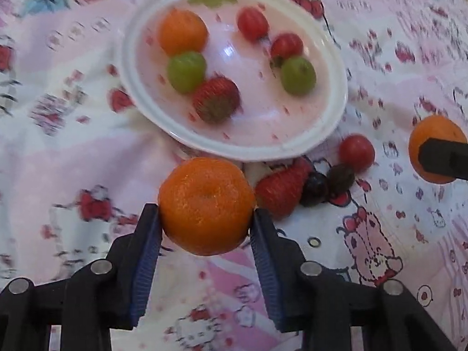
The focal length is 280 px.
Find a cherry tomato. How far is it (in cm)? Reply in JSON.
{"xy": [356, 151], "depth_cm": 19.9}
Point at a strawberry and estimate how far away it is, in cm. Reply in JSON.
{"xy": [282, 186], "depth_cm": 17.8}
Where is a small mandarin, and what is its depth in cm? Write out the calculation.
Pixel: (206, 202)
Opposite edges: (196, 157), (220, 254)
Span in pixels = √((220 - 196)² + (254 - 157)²) = 100 px
Real span ≈ 4.2 cm
Depth = focal length × real span / span in pixels = 280 × 4.2 / 100 = 11.8 cm
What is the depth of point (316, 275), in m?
0.073
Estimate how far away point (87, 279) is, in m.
0.070
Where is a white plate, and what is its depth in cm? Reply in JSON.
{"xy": [334, 105], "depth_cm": 21.7}
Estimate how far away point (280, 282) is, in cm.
7.4
